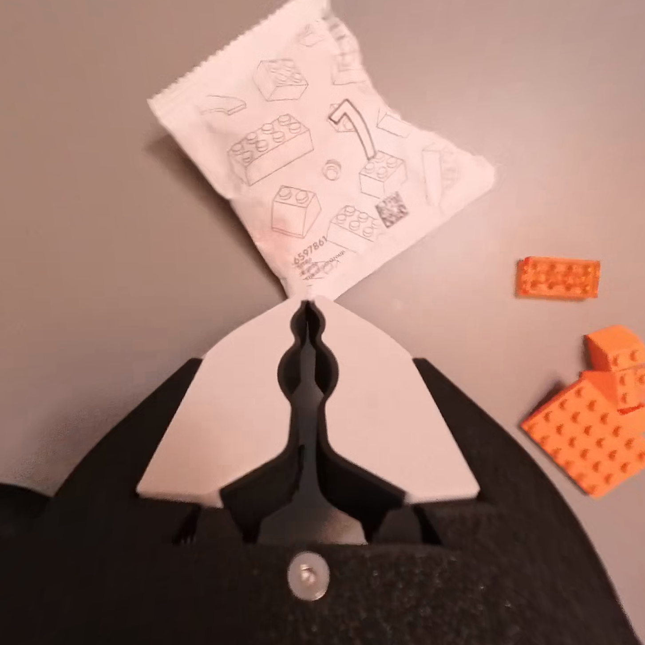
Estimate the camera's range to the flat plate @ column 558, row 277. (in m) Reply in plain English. The distance between the lens and the flat plate @ column 558, row 277 is 0.159 metres.
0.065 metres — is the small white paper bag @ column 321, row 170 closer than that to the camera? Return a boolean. False
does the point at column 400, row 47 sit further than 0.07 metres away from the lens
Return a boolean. True
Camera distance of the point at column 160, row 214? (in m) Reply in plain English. The z-distance from the camera to the point at column 160, row 214 is 0.143 metres.
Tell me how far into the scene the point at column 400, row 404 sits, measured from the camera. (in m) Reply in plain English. The point at column 400, row 404 sits 0.082 metres from the camera.
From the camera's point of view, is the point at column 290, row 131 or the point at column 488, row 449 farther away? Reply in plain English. Of the point at column 488, row 449 and the point at column 290, row 131, the more remote from the camera is the point at column 290, row 131.
